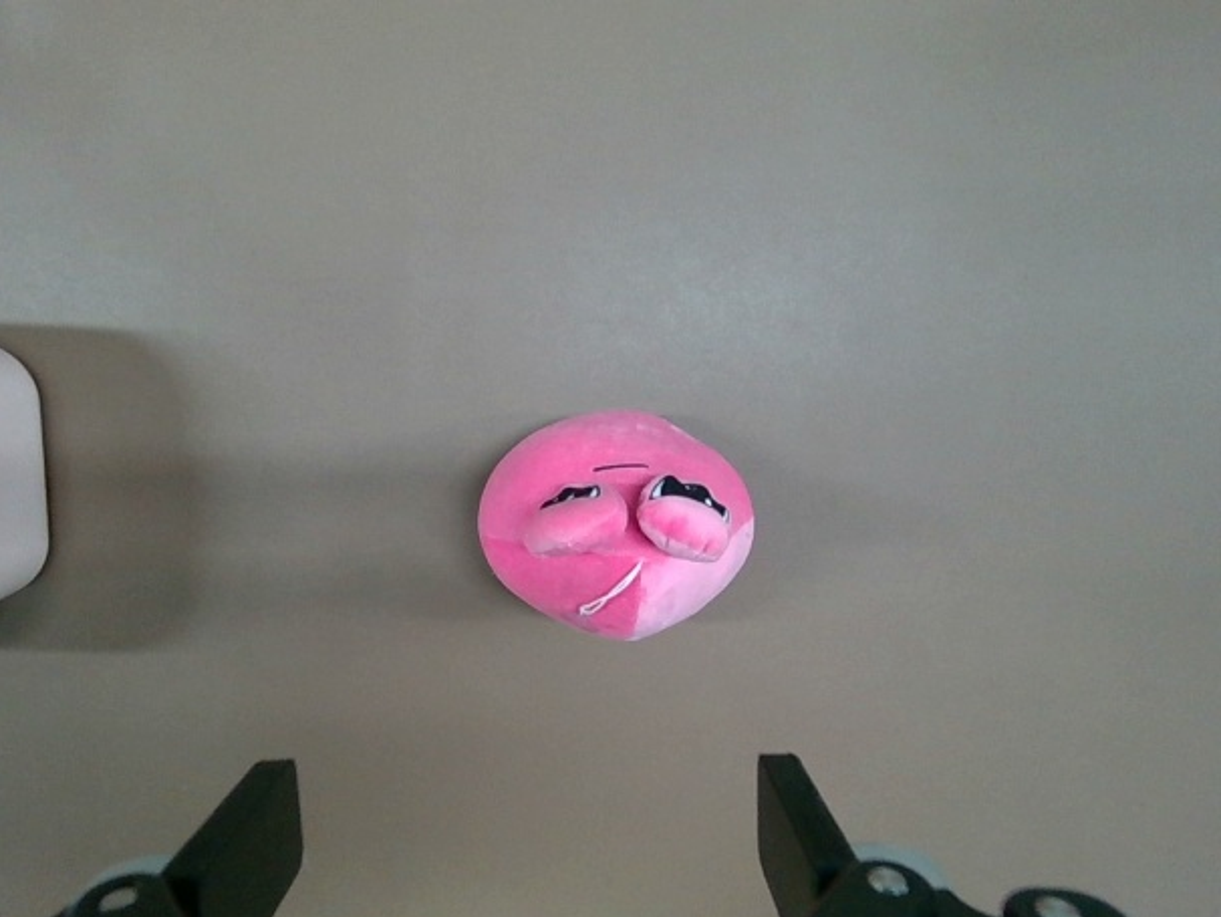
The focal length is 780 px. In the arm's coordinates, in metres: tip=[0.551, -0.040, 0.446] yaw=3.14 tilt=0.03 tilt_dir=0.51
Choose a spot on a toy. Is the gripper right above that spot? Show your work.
Toy: pixel (613, 518)
Spot straight below the gripper: (569, 533)
Offset right in the image ≈ 0.024 m
Offset up in the image ≈ 0.007 m
Image right, in the arm's axes = (cos(yaw), sin(yaw)) = (cos(3.14), sin(3.14)) = (-1.000, 0.002)
Image up, in the arm's axes = (-sin(yaw), cos(yaw)) = (-0.002, -1.000)
Move = offset right × image right + offset up × image up = 0.024 × (-1.000, 0.002) + 0.007 × (-0.002, -1.000) = (-0.024, -0.007) m
Target = tip + move = (0.551, -0.040) + (-0.024, -0.007) = (0.527, -0.047) m
Length of the move = √((-0.024)² + (-0.007)²) = 0.025 m
Lined up (within 0.02 m)? 0.025 ≥ 0.02, so no
